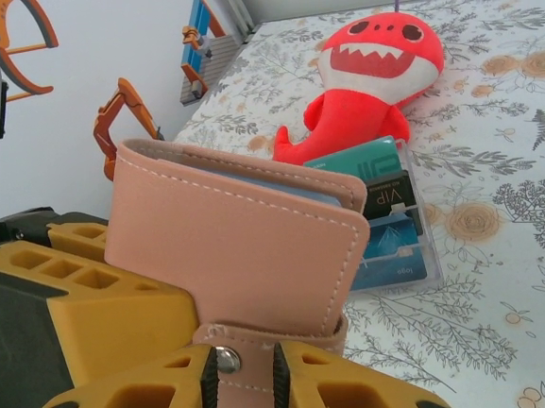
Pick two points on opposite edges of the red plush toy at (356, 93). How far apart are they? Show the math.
True size ≈ 10.9 cm
Endpoints: (320, 74), (407, 121)
Size in pixels = √((407 − 320)² + (121 − 74)²) = 99 px
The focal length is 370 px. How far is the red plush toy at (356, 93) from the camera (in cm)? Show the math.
Distance from the camera = focal length × true size ÷ size in pixels = 370 × 10.9 ÷ 99 = 40.7 cm
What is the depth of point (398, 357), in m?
0.30
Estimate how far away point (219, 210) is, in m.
0.10
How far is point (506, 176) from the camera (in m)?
0.33
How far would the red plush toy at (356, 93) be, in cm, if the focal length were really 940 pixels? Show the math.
Distance from the camera = focal length × true size ÷ size in pixels = 940 × 10.9 ÷ 99 = 103.5 cm
